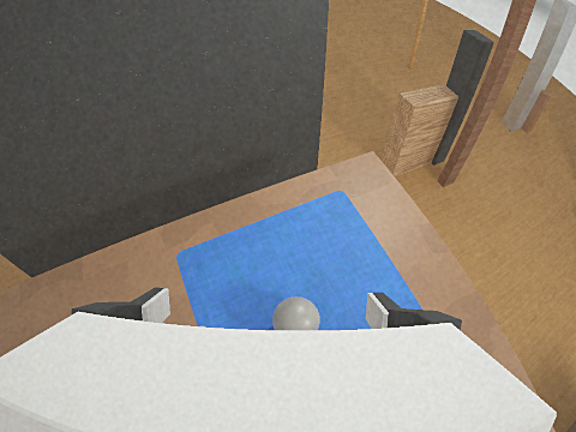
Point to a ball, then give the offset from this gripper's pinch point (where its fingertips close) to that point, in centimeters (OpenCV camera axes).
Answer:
(295,316), offset (2.1, 8.7, 25.3)

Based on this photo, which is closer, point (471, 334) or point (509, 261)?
point (471, 334)

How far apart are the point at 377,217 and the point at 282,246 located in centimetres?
18.2

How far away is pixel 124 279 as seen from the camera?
49.7 centimetres

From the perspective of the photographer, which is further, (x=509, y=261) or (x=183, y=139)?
(x=509, y=261)

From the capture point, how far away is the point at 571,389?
1.037 metres

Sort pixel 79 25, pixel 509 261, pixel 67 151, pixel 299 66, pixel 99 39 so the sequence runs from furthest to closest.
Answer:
1. pixel 509 261
2. pixel 299 66
3. pixel 67 151
4. pixel 99 39
5. pixel 79 25

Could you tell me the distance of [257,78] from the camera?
2.228 ft

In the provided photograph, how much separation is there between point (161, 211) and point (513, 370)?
934mm

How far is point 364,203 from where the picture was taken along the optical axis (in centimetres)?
58.3

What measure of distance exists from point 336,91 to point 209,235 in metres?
2.131

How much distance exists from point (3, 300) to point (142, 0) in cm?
65.7

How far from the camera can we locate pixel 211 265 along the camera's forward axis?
51.3cm

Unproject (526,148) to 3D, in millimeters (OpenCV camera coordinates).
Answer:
(1947, -551, 2038)

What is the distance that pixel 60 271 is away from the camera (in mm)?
500

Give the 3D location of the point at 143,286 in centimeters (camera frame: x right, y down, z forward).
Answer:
(-24.5, 12.0, 49.1)

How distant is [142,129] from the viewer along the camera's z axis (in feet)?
2.119

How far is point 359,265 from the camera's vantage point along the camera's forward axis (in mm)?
511
